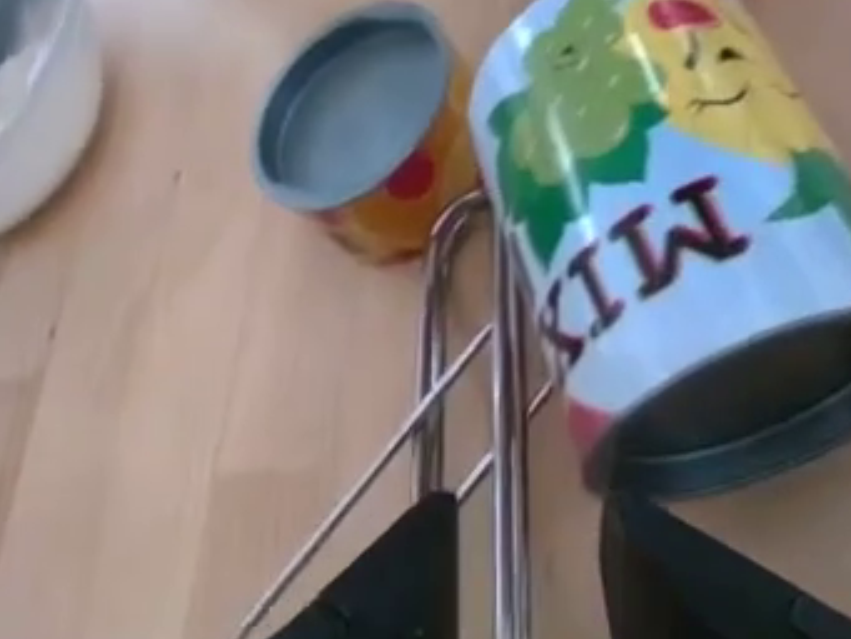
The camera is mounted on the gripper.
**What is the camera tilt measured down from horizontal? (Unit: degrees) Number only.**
50

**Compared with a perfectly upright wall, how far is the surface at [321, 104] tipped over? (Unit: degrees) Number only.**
86

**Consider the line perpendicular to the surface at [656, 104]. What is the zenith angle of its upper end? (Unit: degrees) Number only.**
10

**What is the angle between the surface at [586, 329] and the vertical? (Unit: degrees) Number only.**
56

